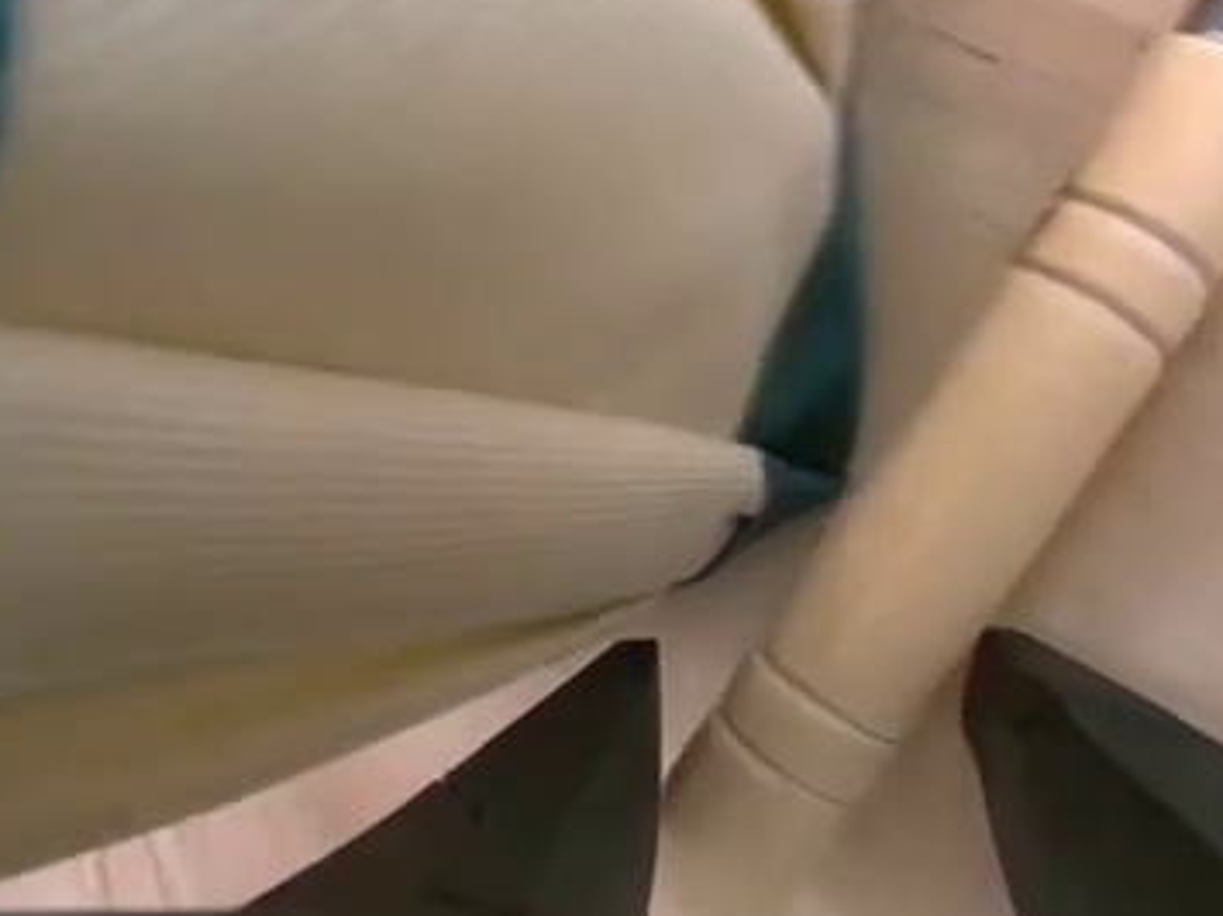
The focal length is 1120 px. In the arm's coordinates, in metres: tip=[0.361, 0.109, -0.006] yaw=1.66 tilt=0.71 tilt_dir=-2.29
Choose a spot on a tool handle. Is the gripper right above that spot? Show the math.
Tool handle: pixel (938, 532)
Where the gripper would land: (835, 680)
Gap right in the image ≈ 0.013 m
Gap up in the image ≈ 0.014 m
Image right, in the arm's axes = (cos(yaw), sin(yaw)) = (cos(1.66), sin(1.66)) = (-0.089, 0.996)
Image up, in the arm's axes = (-sin(yaw), cos(yaw)) = (-0.996, -0.089)
Move = gap right × image right + gap up × image up = 0.013 × (-0.089, 0.996) + 0.014 × (-0.996, -0.089) = (-0.015, 0.012) m
Target = tip + move = (0.361, 0.109) + (-0.015, 0.012) = (0.346, 0.121) m
Length of the move = √((-0.015)² + 0.012²) = 0.019 m
Lined up (within 0.02 m)? 0.019 < 0.02, so yes
